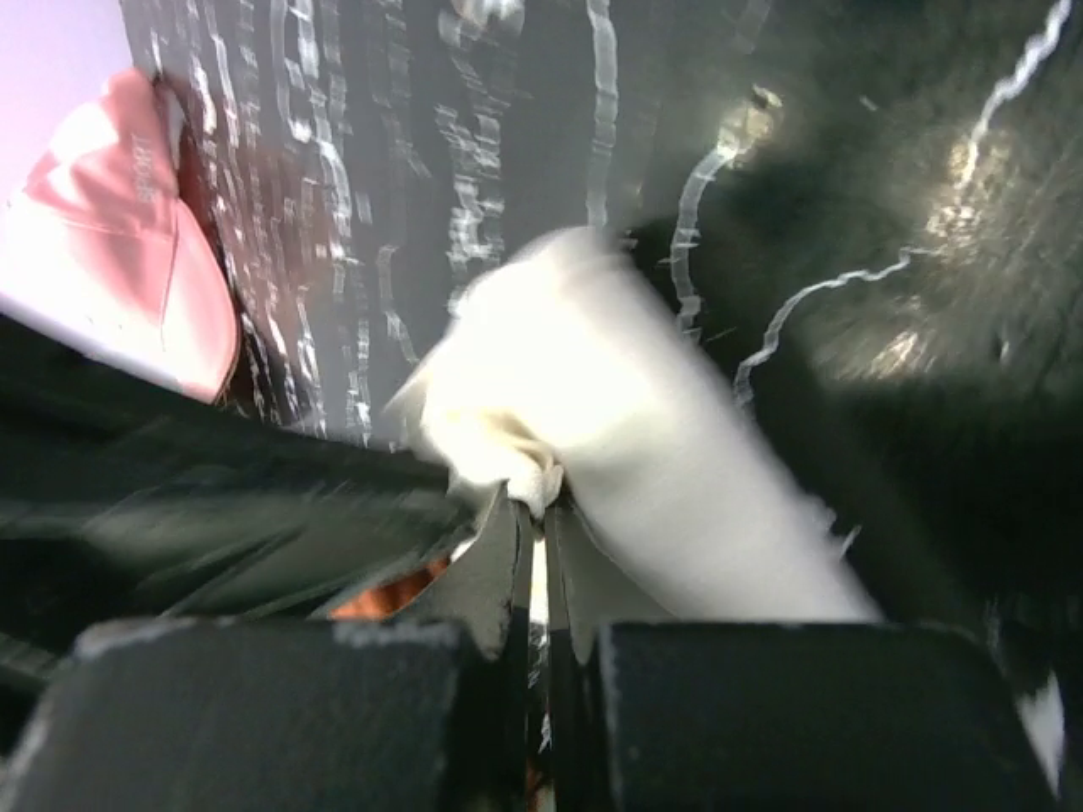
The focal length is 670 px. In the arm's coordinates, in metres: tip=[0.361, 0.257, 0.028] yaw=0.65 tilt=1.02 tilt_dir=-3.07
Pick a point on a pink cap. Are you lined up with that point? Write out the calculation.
Pink cap: at (110, 257)
Where the gripper would land if it went straight down: (540, 499)
Error right in the image ≈ -0.439 m
Error up in the image ≈ 0.007 m
Image right, in the arm's axes = (cos(yaw), sin(yaw)) = (cos(0.65), sin(0.65)) = (0.796, 0.605)
Image up, in the arm's axes = (-sin(yaw), cos(yaw)) = (-0.605, 0.796)
Move = error right * image right + error up * image up = -0.439 * (0.796, 0.605) + 0.007 * (-0.605, 0.796) = (-0.354, -0.260) m
Goal = tip + move = (0.361, 0.257) + (-0.354, -0.260) = (0.007, -0.003) m
Distance to move = sqrt((-0.354)^2 + (-0.260)^2) = 0.439 m
Lined up (within 0.02 m)? 0.439 >= 0.02, so no
